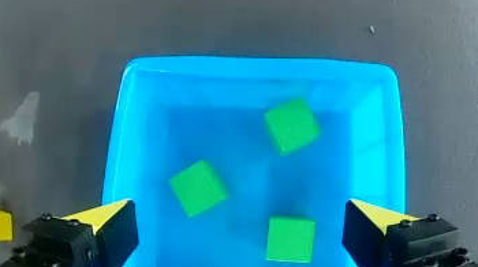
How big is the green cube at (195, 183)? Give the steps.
Actual size ≈ 3.1 cm
Opposite edges: (187, 169), (210, 208)
Size in the image = √((210 − 187)² + (208 − 169)²) = 45 px
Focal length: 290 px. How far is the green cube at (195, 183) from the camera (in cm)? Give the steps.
Distance = focal length × actual size ÷ size in the image = 290 × 3.1 ÷ 45 = 20.0 cm
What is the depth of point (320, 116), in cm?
22.3
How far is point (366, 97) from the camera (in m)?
0.19
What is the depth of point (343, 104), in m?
0.20
